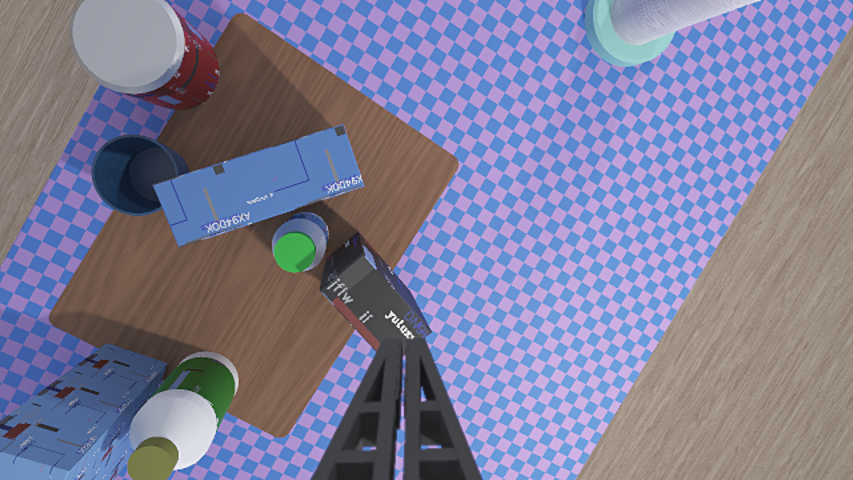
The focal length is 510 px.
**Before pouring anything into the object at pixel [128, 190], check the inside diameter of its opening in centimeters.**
6.1

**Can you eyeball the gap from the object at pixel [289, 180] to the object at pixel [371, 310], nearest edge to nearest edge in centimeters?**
4.7

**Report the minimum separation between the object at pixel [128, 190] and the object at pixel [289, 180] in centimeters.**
2.0

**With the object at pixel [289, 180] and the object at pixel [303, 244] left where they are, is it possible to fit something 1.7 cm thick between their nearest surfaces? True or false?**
false

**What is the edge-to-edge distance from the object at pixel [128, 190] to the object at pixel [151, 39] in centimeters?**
2.7

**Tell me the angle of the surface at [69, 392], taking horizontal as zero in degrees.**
90

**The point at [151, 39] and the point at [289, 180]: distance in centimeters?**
15.0

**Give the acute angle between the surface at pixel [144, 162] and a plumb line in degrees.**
90

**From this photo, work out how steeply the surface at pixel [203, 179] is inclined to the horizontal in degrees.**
0

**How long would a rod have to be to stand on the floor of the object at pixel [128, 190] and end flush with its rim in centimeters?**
5.1

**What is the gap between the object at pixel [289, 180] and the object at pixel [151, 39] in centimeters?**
6.7

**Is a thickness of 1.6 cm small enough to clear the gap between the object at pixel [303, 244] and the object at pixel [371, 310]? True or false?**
false

